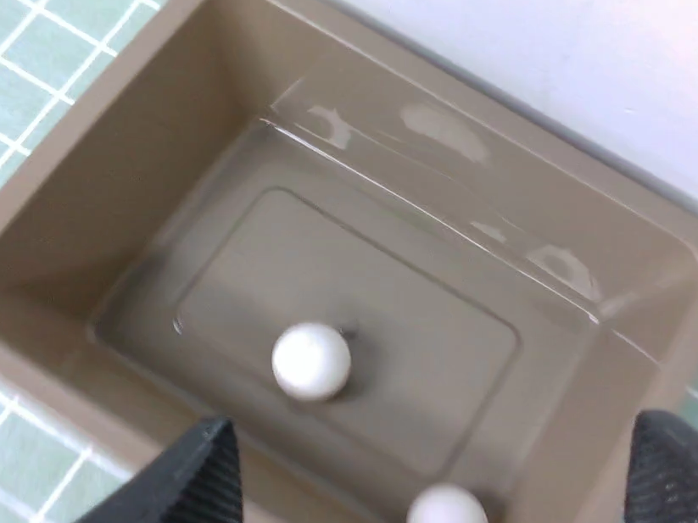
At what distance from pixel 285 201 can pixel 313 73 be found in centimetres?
7.4

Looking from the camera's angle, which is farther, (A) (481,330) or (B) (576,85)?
(A) (481,330)

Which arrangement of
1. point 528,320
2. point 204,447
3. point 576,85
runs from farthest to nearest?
point 528,320, point 576,85, point 204,447

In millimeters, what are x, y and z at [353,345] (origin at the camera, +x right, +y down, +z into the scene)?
(2, 44, 400)

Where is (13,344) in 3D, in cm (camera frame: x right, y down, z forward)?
(-13.3, 3.3, 32.1)

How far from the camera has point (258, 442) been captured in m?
0.386

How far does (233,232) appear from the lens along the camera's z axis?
0.421 meters

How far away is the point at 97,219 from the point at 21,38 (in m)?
0.159

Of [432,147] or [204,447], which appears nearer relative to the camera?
[204,447]

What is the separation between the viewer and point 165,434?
1.057 ft

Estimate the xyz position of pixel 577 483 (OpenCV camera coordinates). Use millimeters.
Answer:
(97, 95, 320)

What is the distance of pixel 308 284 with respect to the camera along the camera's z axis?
41.1 cm

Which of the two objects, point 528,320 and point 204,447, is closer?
point 204,447

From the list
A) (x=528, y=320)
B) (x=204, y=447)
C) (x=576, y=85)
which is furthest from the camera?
(x=528, y=320)

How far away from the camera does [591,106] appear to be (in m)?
0.322

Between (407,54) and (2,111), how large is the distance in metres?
0.247

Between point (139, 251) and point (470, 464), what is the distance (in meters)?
0.203

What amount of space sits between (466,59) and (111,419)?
0.214 metres

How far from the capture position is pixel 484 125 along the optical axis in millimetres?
331

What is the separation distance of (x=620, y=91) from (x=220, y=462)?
9.86 inches

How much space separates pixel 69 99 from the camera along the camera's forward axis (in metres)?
0.449

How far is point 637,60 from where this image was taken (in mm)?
279

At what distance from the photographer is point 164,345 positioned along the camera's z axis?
40.4cm
